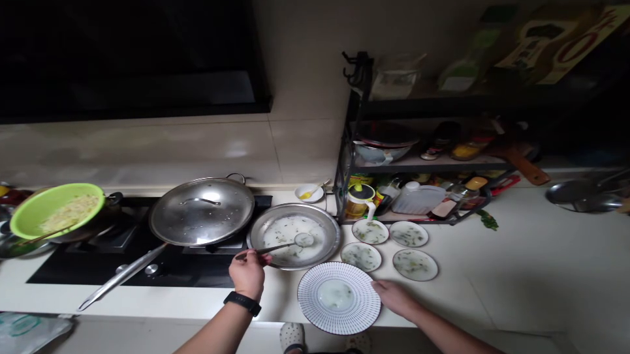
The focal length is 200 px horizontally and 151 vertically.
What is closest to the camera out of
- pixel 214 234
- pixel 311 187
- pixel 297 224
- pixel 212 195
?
pixel 214 234

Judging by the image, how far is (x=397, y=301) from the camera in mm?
403

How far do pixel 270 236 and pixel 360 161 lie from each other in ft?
1.450

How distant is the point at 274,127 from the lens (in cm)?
105.2

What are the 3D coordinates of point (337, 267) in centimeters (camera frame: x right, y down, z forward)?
(6.5, 34.3, 54.2)

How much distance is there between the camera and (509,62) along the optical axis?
0.411m

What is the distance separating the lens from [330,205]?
799mm

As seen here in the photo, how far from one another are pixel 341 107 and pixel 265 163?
1.403ft

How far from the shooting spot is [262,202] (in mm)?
812

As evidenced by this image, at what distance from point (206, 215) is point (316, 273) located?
0.388 metres

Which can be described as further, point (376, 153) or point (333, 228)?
point (333, 228)

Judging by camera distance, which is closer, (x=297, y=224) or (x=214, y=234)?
(x=214, y=234)

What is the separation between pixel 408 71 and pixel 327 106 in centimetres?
19.4

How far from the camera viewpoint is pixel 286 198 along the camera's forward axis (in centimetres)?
79.8

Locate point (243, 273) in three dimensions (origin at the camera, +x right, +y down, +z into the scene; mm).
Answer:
(-148, 266, 373)

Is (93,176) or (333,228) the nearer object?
(333,228)

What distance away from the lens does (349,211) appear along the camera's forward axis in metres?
0.689

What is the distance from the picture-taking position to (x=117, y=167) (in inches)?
35.40

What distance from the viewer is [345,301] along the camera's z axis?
0.497 metres

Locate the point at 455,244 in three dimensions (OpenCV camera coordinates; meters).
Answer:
(0.452, 0.289, 0.660)

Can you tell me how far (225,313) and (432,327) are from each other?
37.8 centimetres

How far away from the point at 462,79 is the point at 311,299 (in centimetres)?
72.8

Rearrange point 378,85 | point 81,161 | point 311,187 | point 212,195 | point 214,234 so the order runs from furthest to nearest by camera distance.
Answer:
point 81,161 → point 311,187 → point 212,195 → point 214,234 → point 378,85
